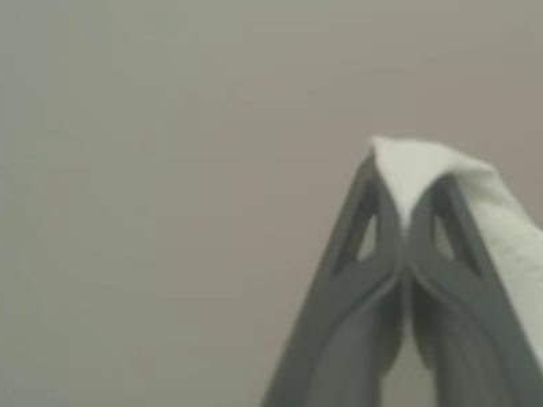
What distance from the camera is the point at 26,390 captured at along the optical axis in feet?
1.563

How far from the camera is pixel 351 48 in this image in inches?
15.42

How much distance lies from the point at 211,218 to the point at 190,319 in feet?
0.239

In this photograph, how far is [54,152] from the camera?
1.356 feet

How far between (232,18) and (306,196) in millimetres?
119

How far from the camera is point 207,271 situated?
0.446 meters

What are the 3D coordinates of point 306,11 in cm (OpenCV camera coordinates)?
(2.0, -11.2, 38.3)

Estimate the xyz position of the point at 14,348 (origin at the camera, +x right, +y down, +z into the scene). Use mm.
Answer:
(-156, 88, 465)

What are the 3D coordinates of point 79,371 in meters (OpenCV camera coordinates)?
(-0.119, 0.106, 0.474)

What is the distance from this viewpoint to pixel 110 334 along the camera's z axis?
0.464 meters

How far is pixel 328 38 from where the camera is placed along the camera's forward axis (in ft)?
1.275

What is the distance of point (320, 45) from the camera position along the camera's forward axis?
0.391 metres

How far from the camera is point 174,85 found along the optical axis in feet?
1.308

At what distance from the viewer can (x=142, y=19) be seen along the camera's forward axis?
384mm
